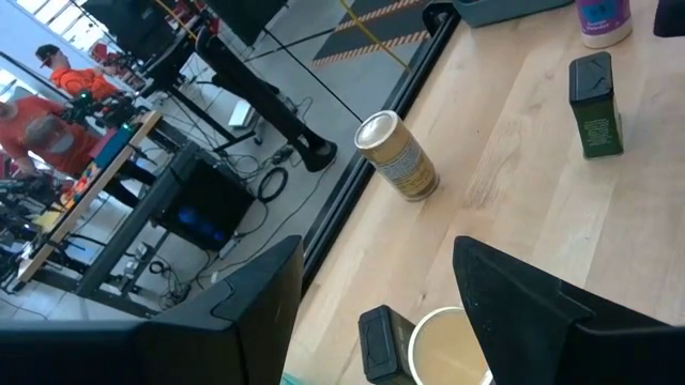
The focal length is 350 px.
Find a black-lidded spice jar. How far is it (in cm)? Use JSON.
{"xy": [591, 76], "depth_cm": 29.8}
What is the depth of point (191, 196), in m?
2.227
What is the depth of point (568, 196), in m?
0.334
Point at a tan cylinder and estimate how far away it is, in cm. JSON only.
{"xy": [386, 143], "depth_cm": 37.7}
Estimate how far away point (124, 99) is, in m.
2.348
